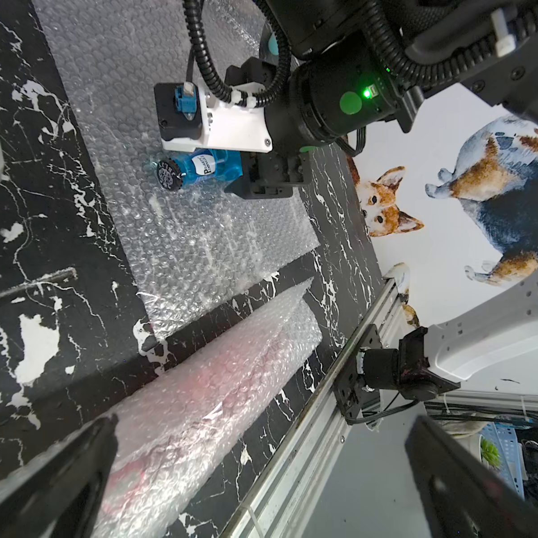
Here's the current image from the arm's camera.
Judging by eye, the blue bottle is 27.2 centimetres from the camera.
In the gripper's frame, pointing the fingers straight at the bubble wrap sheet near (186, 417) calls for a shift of 5.4 centimetres left and 9.6 centimetres down.
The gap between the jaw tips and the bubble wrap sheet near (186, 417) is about 13.5 centimetres.
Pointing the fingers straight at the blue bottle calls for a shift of 5.4 centimetres left and 3.9 centimetres up.
